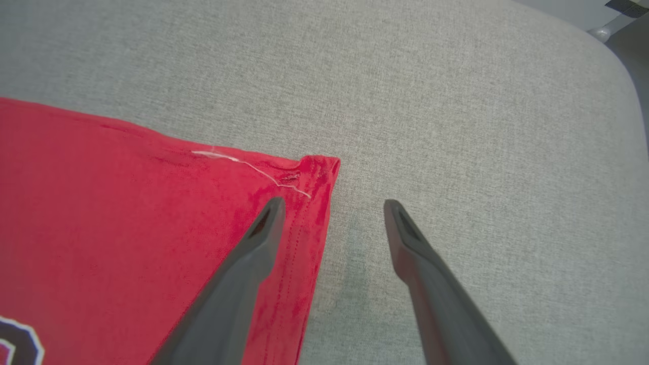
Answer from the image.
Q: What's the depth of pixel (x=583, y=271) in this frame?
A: 18 centimetres.
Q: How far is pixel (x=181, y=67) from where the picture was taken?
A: 17 centimetres.
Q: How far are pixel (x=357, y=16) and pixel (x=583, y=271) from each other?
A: 26 centimetres.
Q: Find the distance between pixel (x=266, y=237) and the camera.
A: 8 centimetres.
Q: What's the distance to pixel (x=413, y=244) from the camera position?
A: 8 centimetres.
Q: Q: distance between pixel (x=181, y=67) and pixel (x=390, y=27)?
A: 16 centimetres.
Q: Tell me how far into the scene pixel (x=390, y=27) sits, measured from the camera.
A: 20 centimetres.
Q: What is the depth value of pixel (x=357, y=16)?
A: 20 centimetres.
